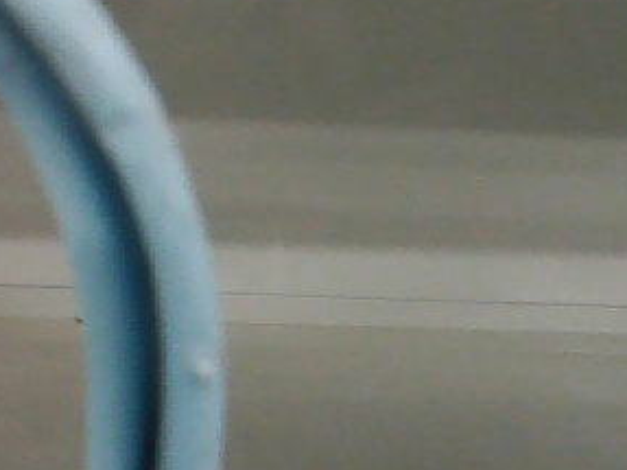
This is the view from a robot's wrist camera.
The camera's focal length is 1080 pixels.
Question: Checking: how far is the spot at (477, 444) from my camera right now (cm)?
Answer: 53.3

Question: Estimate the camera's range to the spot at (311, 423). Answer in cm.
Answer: 52.8

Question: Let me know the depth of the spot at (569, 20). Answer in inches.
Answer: 23.6

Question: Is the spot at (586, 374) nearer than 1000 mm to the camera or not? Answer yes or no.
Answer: yes

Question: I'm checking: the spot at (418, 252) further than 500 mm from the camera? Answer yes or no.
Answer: yes

